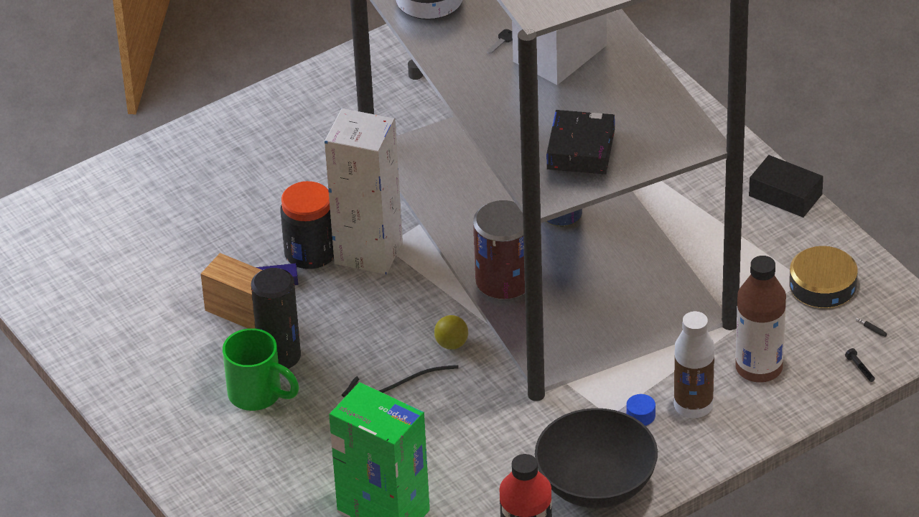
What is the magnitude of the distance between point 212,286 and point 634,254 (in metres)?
0.54

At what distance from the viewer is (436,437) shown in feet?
13.84

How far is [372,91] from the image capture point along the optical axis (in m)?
4.68

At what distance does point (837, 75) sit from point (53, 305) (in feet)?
6.13

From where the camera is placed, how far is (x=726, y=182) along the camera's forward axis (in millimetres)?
4166

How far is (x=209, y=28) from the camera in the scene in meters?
5.97

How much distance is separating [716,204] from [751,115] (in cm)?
128.4

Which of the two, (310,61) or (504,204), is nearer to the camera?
(504,204)

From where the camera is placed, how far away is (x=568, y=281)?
4395 mm

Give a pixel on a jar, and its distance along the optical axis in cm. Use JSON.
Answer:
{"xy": [306, 225], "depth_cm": 437.8}

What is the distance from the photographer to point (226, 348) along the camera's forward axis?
13.920 ft

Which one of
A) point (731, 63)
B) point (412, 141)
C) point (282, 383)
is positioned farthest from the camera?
point (412, 141)

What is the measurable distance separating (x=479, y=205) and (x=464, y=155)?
0.10m

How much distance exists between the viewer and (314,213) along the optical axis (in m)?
4.37

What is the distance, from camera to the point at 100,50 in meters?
5.94

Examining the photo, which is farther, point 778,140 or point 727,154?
point 778,140

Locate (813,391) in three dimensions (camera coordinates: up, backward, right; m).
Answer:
(-0.164, -4.252, 0.434)

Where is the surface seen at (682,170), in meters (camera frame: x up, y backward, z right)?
(0.105, -4.119, 0.265)

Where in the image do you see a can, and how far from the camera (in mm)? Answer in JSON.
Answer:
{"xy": [277, 311], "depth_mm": 4233}
